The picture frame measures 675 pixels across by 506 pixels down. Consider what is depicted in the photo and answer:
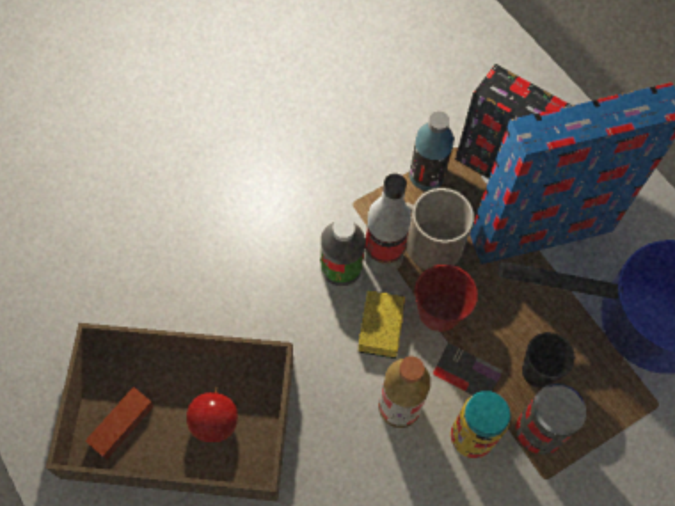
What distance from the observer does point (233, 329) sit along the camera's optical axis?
1313 mm

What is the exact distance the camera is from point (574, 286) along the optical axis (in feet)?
4.071

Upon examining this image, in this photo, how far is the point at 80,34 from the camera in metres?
1.532

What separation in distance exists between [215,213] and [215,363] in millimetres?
244

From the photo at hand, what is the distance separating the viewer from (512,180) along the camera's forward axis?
3.723ft

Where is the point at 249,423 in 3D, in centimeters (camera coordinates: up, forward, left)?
(-23.8, 125.3, 12.4)

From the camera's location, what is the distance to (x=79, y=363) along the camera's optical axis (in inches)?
48.49

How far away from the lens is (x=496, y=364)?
1299 millimetres

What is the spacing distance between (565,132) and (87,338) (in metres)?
0.710

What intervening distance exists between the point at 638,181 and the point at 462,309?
30.3cm

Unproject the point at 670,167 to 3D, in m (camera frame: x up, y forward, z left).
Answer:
(0.227, 2.381, -0.880)

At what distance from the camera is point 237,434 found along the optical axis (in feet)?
4.088

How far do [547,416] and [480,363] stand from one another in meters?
0.172

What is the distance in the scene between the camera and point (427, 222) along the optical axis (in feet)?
4.551

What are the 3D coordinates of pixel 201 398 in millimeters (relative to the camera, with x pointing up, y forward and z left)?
(-196, 1204, 184)

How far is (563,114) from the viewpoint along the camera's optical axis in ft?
3.585
